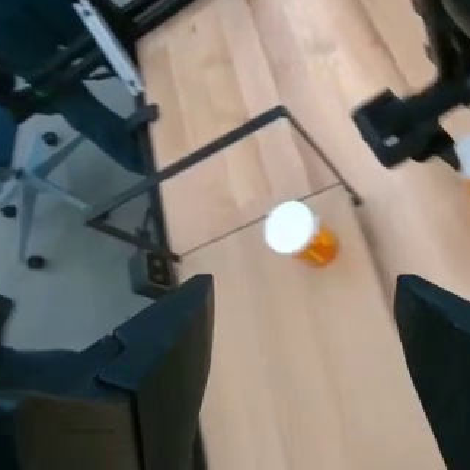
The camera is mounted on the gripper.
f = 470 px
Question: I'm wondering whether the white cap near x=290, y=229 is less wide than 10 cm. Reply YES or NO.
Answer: YES.

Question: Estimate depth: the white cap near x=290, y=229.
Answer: 38.6 cm.

